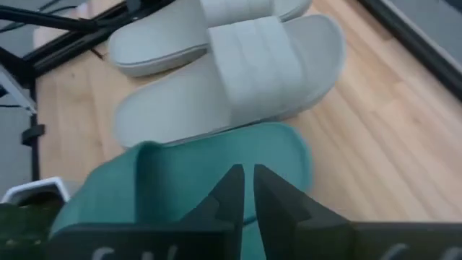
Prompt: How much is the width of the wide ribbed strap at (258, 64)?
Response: Around 7.0 cm

